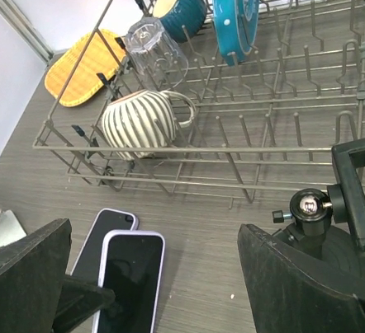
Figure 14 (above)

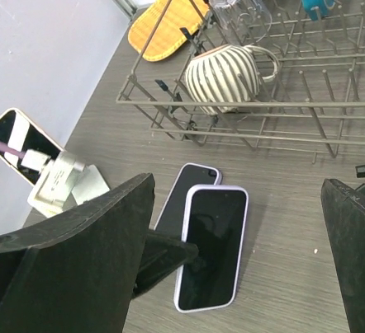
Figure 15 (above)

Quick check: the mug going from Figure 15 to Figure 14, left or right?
Left.
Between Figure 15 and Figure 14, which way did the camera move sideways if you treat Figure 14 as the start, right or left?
Left.
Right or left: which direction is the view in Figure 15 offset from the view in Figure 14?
Left.
